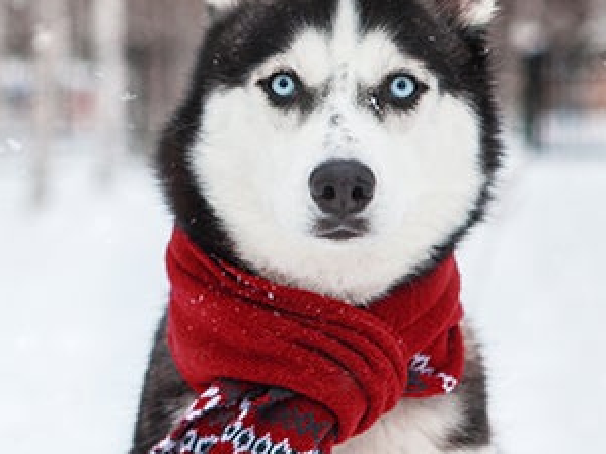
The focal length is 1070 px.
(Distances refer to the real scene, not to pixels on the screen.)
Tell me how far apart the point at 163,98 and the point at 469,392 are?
46.9 feet

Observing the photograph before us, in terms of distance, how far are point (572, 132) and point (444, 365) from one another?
1382cm

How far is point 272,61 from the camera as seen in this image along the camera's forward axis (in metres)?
2.14

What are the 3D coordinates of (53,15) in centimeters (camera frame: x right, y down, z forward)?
(-248, -211, 1054)

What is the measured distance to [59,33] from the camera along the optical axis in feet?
35.1

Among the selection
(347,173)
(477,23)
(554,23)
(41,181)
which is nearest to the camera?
(347,173)

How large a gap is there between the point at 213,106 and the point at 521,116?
1294cm

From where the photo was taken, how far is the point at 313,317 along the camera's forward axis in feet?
6.80

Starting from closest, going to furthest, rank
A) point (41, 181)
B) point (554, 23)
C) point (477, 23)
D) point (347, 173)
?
point (347, 173) < point (477, 23) < point (41, 181) < point (554, 23)

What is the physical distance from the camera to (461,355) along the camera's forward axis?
2.20 meters

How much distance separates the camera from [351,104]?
6.83 ft

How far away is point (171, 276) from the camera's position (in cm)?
222

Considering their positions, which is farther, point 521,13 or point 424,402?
point 521,13

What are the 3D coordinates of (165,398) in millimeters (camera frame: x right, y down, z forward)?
(-293, 366, 2261)

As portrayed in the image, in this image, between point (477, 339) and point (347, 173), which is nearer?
point (347, 173)

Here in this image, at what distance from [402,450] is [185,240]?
1.98 ft

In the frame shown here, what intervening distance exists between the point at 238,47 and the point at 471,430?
2.96 ft

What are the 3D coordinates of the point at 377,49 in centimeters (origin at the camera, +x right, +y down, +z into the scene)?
(15, -35, 215)

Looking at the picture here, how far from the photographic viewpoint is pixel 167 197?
223cm

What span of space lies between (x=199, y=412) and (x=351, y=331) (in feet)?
1.07

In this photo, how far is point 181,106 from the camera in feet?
7.52

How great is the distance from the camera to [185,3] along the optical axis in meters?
24.5
